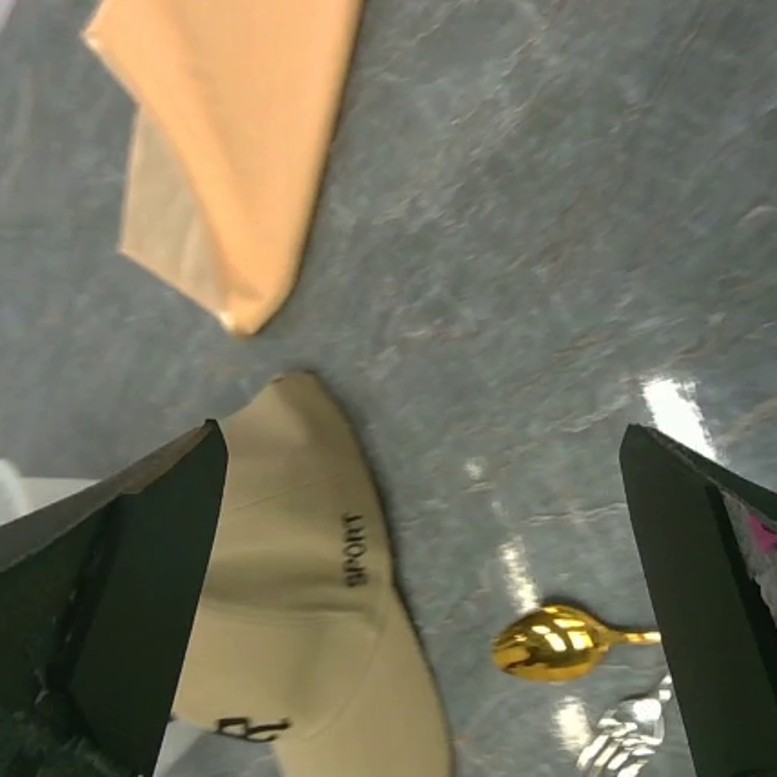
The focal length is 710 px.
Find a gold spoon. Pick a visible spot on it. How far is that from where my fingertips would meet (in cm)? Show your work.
Where the fingertips would meet: pixel (421, 442), depth ≈ 14.9 cm
Gold spoon: pixel (556, 641), depth ≈ 32.7 cm
Forward = object depth - fingertip depth = 32.7 - 14.9 = 17.8 cm
Right of the fingertips ≈ 6.0 cm
Down from the fingertips ≈ 11.7 cm
Total distance = √(forward² + right² + down²) = √(17.8² + 6.0² + 11.7²) = 22.1 cm
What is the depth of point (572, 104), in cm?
30.9
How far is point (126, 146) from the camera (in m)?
0.53
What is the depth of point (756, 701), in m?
0.09
